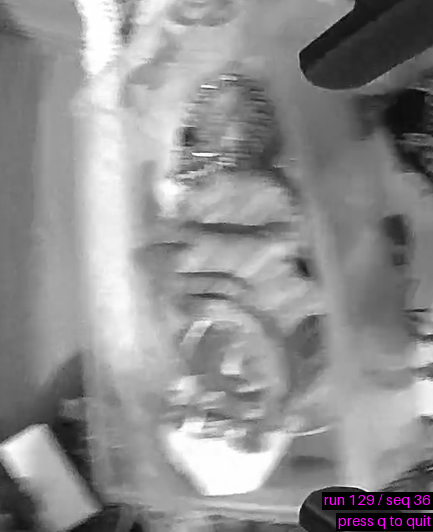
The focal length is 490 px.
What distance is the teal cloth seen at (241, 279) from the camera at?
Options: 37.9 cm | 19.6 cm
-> 19.6 cm
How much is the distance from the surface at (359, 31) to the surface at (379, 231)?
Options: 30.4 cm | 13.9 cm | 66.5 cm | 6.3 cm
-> 13.9 cm
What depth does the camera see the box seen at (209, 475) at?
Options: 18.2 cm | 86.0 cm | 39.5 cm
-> 18.2 cm
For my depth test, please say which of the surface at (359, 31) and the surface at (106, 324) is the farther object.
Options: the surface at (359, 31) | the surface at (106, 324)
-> the surface at (106, 324)
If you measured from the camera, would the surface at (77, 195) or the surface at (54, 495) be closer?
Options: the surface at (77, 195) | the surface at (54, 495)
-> the surface at (54, 495)
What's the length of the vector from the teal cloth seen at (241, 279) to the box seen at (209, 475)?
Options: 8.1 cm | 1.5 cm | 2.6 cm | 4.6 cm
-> 8.1 cm
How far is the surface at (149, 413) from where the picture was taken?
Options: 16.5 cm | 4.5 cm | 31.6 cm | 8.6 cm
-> 31.6 cm
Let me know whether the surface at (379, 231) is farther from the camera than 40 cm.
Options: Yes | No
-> No
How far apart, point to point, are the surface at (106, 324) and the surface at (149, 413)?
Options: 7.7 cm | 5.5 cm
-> 7.7 cm
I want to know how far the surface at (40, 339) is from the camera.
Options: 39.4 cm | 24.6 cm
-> 39.4 cm
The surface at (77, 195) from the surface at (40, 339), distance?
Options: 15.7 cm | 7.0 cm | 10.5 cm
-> 15.7 cm
